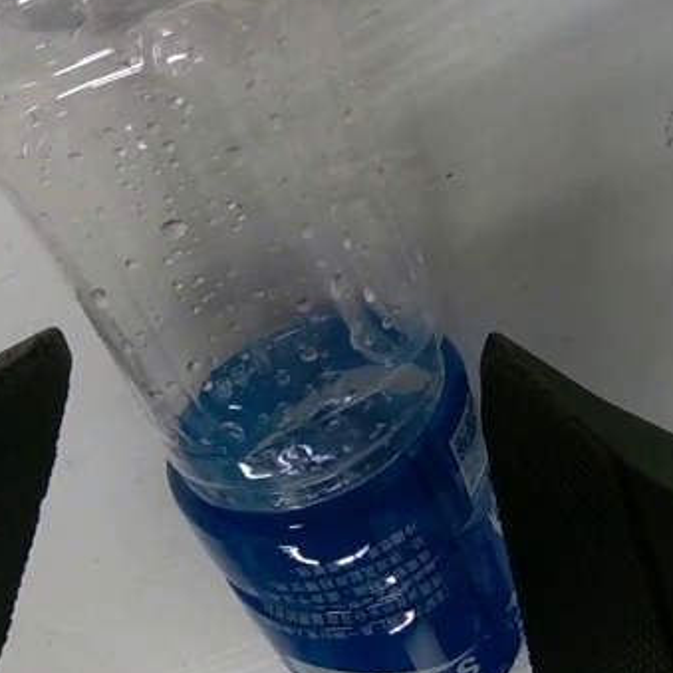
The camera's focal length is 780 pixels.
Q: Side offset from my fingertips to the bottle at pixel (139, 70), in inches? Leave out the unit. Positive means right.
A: -1.2
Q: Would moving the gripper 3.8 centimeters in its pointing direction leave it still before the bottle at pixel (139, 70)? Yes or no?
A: yes
